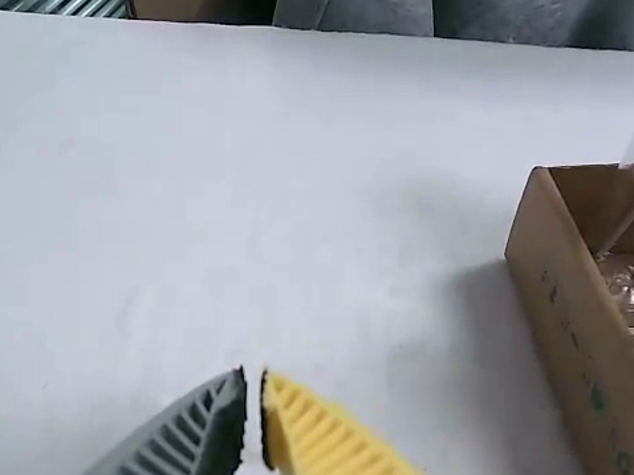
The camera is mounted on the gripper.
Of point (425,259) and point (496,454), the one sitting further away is point (425,259).
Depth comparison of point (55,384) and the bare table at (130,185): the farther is the bare table at (130,185).
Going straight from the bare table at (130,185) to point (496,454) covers 235 millimeters.
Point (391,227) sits 312 millimeters from the camera.
